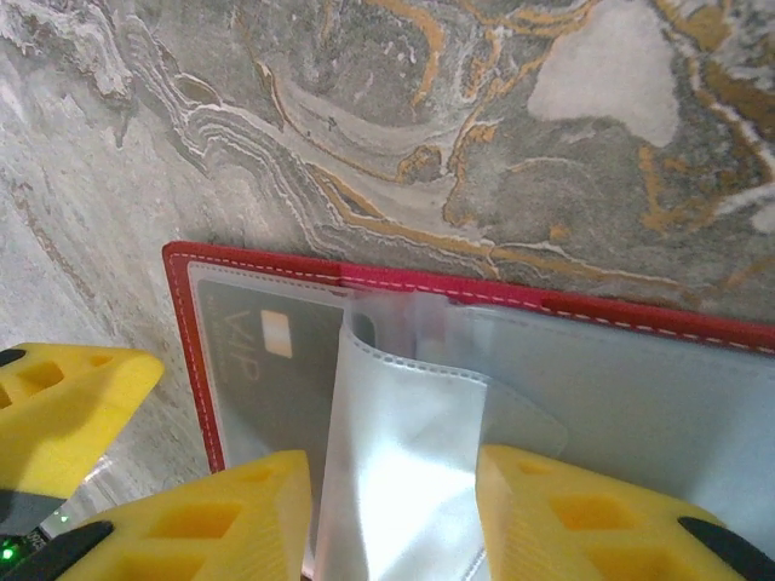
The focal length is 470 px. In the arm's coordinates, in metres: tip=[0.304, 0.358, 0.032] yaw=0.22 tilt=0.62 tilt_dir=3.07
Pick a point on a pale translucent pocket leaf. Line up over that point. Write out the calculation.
Pale translucent pocket leaf: pixel (399, 436)
Where the gripper would land: (420, 444)
Error right in the picture ≈ -0.005 m
Error up in the picture ≈ 0.001 m
Picture right, in the arm's axes = (cos(yaw), sin(yaw)) = (cos(0.22), sin(0.22)) = (0.976, 0.218)
Picture up, in the arm's axes = (-sin(yaw), cos(yaw)) = (-0.218, 0.976)
Move = error right · picture right + error up · picture up = -0.005 · (0.976, 0.218) + 0.001 · (-0.218, 0.976) = (-0.005, 0.000) m
New position = tip + move = (0.304, 0.358) + (-0.005, 0.000) = (0.299, 0.358) m
Distance to move = √((-0.005)² + 0.000²) = 0.005 m
Lined up before moving (within 0.02 m)? 0.005 < 0.02, so yes
